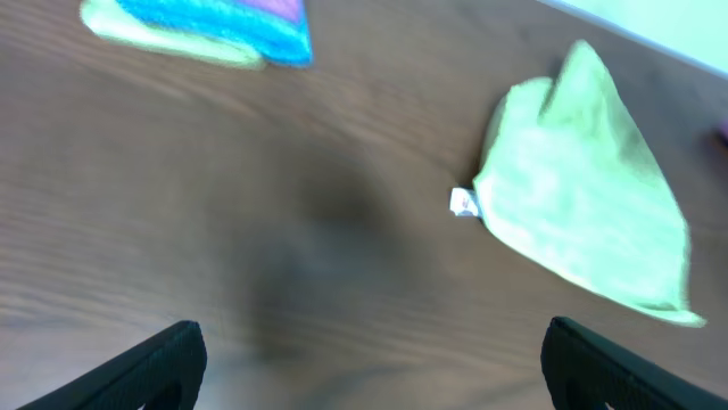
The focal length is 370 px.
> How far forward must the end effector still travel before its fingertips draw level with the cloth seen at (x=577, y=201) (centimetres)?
29.7cm
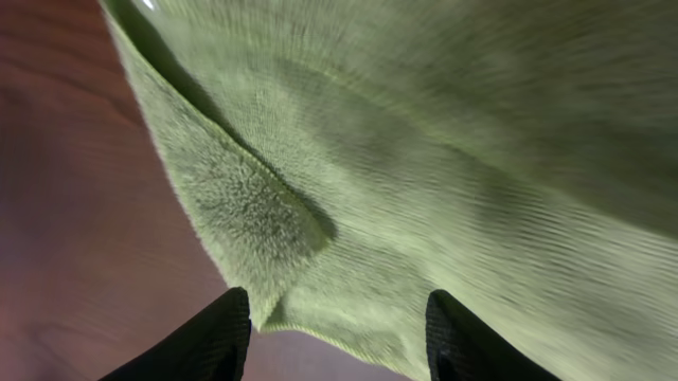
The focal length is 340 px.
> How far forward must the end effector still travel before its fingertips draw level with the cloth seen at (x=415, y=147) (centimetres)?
4.5cm
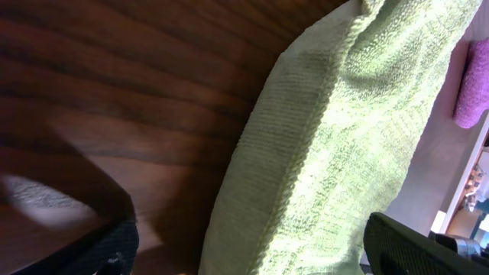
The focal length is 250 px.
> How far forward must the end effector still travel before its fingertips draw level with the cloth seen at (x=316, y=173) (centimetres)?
7.8cm
